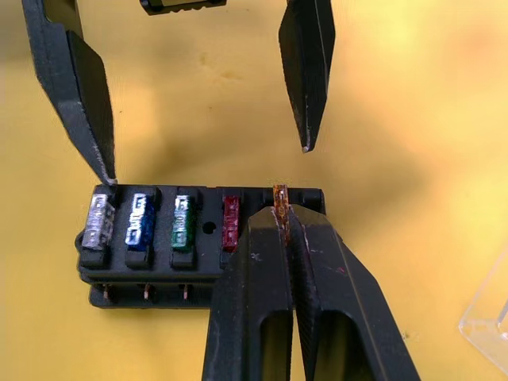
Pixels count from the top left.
Q: real length of the blue fuse at pixel (140, 232)? A rough figure will do. Reply in plain English.
A: 22 mm.
Q: The blue fuse at pixel (140, 232) is how far from the red fuse at pixel (232, 202)? A rough figure will do. Reply in plain English.
A: I'd say 36 mm.
